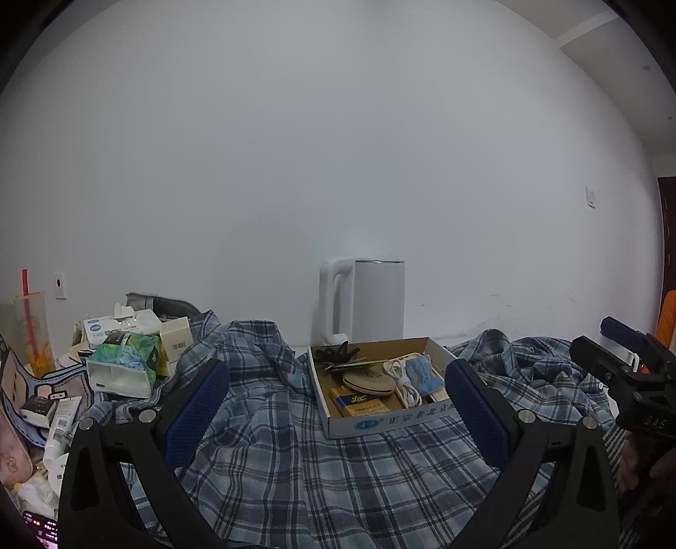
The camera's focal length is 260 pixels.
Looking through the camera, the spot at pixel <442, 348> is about 436 millimeters away.
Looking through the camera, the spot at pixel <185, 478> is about 162 millimeters away.
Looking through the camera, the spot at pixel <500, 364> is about 387 millimeters away.
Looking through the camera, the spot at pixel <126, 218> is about 498 millimeters away.
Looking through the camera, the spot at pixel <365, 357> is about 456 millimeters away.
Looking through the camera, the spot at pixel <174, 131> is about 484 millimeters away.
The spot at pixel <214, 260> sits 556 millimeters from the camera.
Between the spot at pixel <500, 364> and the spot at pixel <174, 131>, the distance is 901 millimeters.
